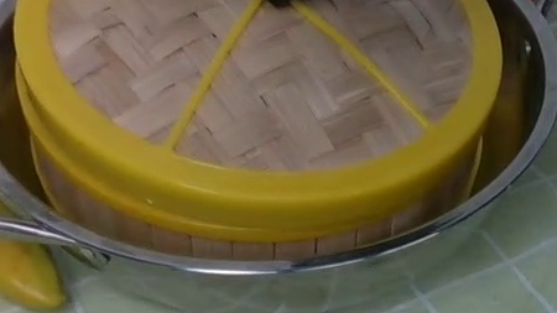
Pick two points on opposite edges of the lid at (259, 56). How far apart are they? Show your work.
Real size ~ 21.1 cm
Opposite edges: (20, 56), (500, 56)
Apparent size = 500 - 20 = 480 px
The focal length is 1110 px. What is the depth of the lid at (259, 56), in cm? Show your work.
Depth = focal length * real size / apparent size = 1110 * 21.1 / 480 = 48.8 cm
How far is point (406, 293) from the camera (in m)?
0.519
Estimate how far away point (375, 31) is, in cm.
50.3
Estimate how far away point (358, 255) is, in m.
0.447
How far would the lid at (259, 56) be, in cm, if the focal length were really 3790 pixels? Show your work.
Depth = focal length * real size / apparent size = 3790 * 21.1 / 480 = 166.6 cm
